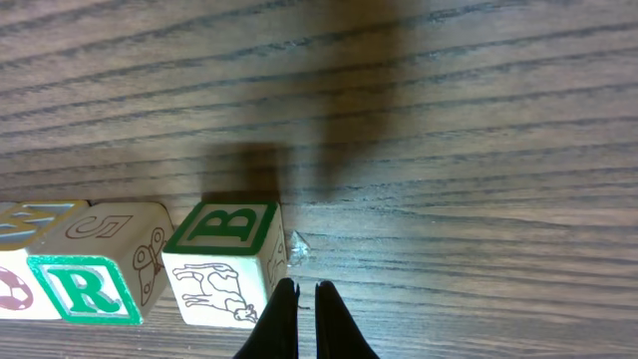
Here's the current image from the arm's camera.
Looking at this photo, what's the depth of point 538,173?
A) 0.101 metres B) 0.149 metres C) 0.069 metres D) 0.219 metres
A
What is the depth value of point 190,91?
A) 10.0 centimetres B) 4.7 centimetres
A
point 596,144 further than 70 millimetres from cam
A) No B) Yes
B
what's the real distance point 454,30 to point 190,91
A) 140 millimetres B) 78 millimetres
B
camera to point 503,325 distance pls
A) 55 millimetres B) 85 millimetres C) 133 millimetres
C
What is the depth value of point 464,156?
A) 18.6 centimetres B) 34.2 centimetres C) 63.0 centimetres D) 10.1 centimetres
D
